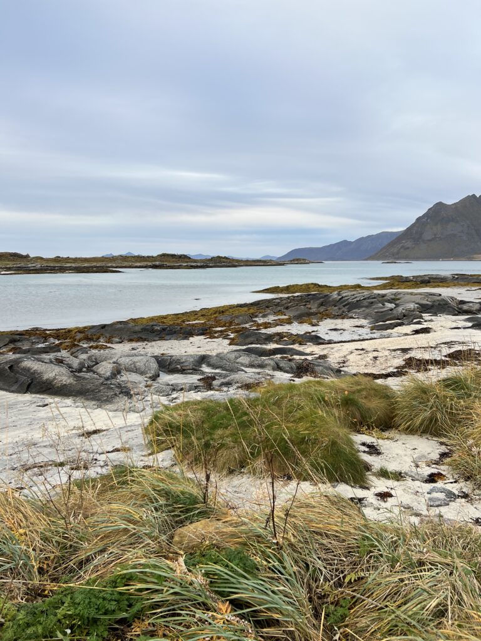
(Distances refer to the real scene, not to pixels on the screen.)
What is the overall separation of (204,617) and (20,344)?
2010cm

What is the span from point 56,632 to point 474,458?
4802mm

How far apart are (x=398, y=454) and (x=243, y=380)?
5565 mm

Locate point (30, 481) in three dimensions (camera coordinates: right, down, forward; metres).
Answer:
(-3.05, 2.34, 5.65)

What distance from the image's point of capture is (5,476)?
5785 mm

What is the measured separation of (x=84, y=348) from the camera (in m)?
16.7

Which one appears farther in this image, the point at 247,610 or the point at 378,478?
the point at 378,478

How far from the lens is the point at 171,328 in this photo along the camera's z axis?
2200 centimetres

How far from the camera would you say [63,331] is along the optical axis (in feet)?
76.3

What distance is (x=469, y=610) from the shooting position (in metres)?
2.14

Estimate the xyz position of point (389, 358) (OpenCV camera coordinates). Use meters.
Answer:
(4.89, 1.26, 12.76)

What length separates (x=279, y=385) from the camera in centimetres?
818

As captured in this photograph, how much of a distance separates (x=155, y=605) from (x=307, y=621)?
36.6 inches

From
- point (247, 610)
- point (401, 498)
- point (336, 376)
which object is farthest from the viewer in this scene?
point (336, 376)

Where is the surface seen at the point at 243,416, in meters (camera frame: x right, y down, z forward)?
(0.06, 1.60, 6.46)

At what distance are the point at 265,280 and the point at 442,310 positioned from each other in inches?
2157

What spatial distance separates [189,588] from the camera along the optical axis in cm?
237

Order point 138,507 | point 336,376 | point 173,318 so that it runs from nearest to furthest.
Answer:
point 138,507 < point 336,376 < point 173,318

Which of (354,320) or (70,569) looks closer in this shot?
(70,569)

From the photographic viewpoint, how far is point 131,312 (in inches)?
1313

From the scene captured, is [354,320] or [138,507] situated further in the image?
[354,320]

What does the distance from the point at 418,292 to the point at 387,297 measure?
4829mm

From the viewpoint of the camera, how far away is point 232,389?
10.1 meters
